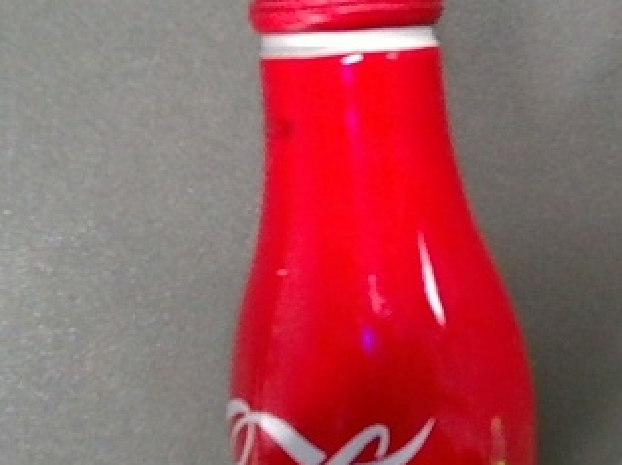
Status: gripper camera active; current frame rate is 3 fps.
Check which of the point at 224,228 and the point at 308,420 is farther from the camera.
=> the point at 224,228
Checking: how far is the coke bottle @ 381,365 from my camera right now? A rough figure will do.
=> around 106 millimetres
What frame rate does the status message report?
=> The reported frame rate is 3 fps.
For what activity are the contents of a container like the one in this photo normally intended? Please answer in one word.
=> Drinking
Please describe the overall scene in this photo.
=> The photo shows the upper part of a glossy red bottle with a white band near its top and flowing white lettering partly visible at the lower edge. The bottle appears against a plain grey background, and light reflects off its smooth surface.
